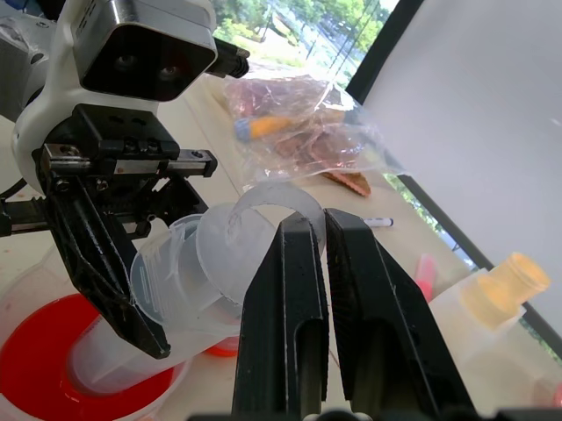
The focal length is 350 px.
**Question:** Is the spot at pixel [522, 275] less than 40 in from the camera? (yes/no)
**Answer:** yes

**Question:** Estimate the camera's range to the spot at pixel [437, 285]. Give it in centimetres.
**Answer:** Somewhere near 51.2 cm.

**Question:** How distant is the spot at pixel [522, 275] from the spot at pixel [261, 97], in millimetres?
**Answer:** It comes to 467 mm.

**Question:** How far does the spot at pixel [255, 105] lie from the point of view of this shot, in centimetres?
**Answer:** I'd say 59.3 cm.

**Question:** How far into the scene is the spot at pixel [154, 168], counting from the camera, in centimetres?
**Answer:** 15.6 cm from the camera.

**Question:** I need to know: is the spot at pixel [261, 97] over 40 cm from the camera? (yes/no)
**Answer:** yes

